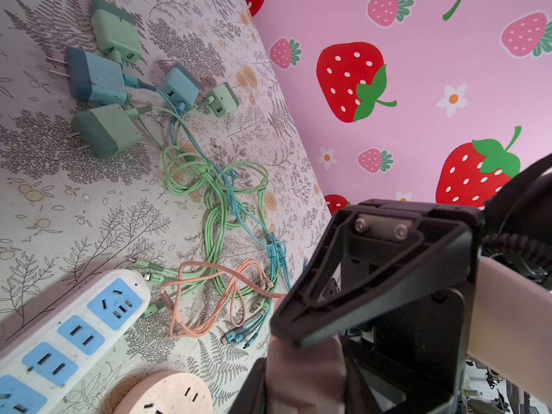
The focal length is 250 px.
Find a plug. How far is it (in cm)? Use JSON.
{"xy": [113, 22], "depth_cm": 28.7}
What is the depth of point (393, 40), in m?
0.564
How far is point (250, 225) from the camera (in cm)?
45.0
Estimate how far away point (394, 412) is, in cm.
11.2
